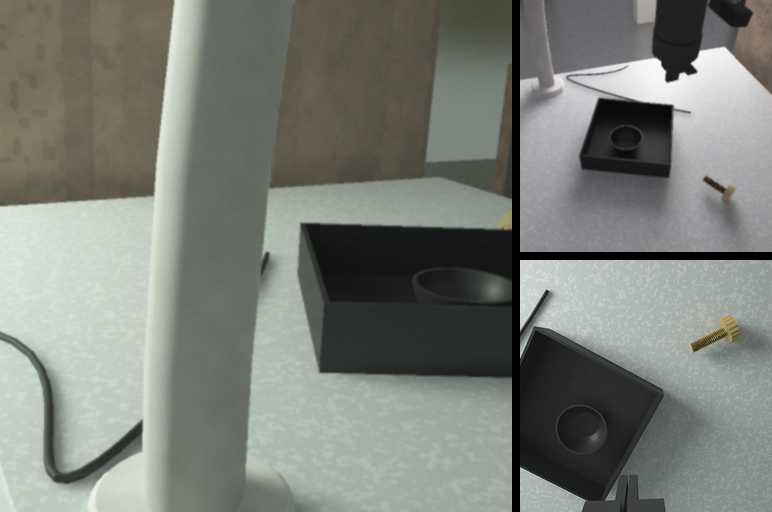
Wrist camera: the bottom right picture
Tell me whether the bolt is left or right of the end effector.
right
How far in the gripper's pointing direction does the bolt lie beyond the fingertips?
22.3 cm
